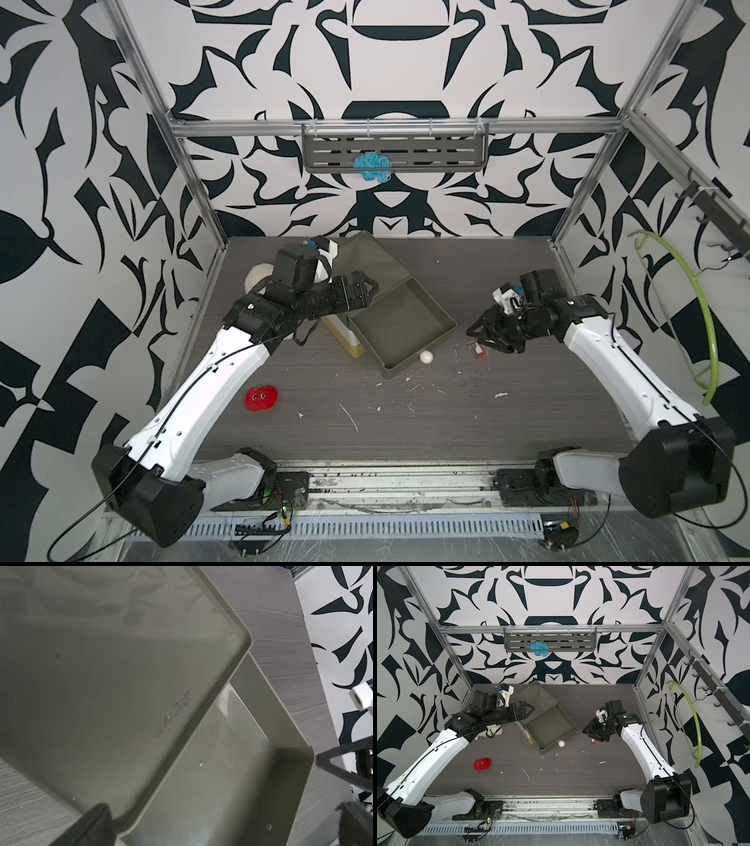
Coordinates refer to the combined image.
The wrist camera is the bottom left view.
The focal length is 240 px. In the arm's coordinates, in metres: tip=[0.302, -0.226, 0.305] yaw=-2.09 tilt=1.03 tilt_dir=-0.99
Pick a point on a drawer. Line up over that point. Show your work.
Drawer: at (225, 806)
Spot straight below the gripper: (152, 807)
Gap right in the image ≈ 0.112 m
Gap up in the image ≈ -0.006 m
Image right, in the arm's axes = (cos(yaw), sin(yaw)) = (cos(-2.09), sin(-2.09)) = (-0.496, -0.868)
Image up, in the arm's axes = (-sin(yaw), cos(yaw)) = (0.868, -0.496)
Move = gap right · image right + gap up · image up = 0.112 · (-0.496, -0.868) + (-0.006) · (0.868, -0.496) = (-0.061, -0.094) m
Goal = tip + move = (0.302, -0.226) + (-0.061, -0.094) = (0.241, -0.320) m
Distance to move = √((-0.061)² + (-0.094)²) = 0.112 m
Lined up before moving (within 0.02 m)? 0.112 ≥ 0.02, so no
